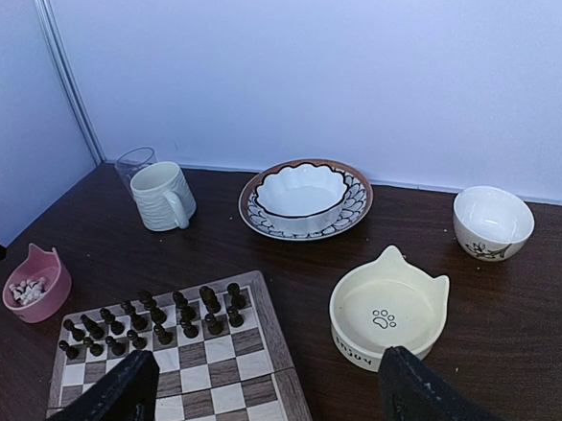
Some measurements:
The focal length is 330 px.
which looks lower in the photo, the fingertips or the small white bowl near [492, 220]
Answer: the fingertips
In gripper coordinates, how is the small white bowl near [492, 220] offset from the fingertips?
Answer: right by 0.323 meters, down by 0.099 meters, forward by 0.277 meters
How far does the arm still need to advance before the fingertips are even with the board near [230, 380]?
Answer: ~0.125 meters
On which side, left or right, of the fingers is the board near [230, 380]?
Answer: left
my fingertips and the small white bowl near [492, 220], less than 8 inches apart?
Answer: no
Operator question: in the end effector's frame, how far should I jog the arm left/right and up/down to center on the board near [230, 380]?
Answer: left by 0.035 meters, down by 0.194 meters
